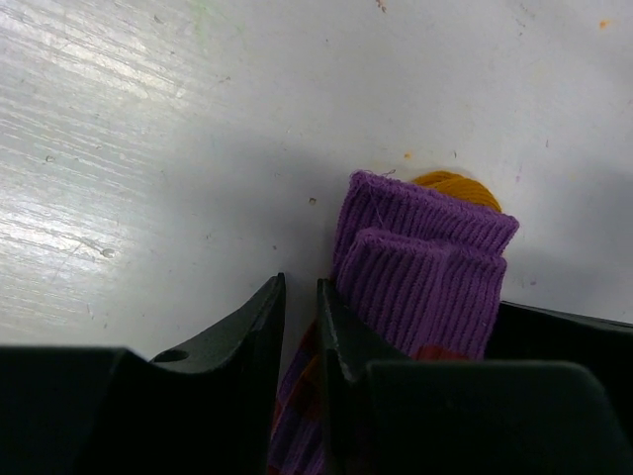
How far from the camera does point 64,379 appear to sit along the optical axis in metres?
0.032

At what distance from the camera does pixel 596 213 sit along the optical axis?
19.4 cm

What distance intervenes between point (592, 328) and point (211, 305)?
0.421 ft

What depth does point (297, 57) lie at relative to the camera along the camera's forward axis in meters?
0.136

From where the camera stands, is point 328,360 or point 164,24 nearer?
point 328,360

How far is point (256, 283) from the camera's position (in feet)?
0.494

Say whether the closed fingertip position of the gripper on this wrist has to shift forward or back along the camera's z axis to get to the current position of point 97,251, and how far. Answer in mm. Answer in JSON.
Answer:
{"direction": "back", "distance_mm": 18}

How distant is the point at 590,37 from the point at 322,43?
0.125m

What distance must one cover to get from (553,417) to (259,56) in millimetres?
134

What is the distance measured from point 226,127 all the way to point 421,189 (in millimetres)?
72

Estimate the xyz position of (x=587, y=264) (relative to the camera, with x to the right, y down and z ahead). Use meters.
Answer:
(0.142, 0.013, 0.200)

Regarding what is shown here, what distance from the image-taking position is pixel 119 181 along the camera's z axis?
0.129 metres

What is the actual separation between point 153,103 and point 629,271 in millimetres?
249

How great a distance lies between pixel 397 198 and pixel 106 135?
0.323 ft

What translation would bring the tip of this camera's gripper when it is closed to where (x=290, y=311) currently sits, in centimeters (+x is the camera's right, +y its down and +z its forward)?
(-0.4, 1.1, 0.8)

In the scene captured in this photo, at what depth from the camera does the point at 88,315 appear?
13.5 centimetres

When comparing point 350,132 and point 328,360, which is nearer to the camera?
point 328,360

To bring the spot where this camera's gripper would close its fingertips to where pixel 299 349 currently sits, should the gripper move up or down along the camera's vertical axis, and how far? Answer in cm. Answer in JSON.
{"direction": "down", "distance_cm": 2.5}

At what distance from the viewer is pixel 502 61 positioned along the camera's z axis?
0.524 ft

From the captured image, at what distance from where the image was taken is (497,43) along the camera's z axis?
6.18 inches

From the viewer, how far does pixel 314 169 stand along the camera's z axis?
14.7cm

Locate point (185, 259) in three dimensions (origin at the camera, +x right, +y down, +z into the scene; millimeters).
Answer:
(-47, 7, 141)

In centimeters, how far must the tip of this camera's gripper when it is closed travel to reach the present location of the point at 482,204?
8.2

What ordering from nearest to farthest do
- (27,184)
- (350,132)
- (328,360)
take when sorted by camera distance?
(328,360)
(27,184)
(350,132)

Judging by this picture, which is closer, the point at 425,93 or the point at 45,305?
the point at 45,305

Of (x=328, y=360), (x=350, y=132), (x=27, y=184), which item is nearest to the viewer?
(x=328, y=360)

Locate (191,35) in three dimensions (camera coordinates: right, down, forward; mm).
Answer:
(-40, -67, 125)
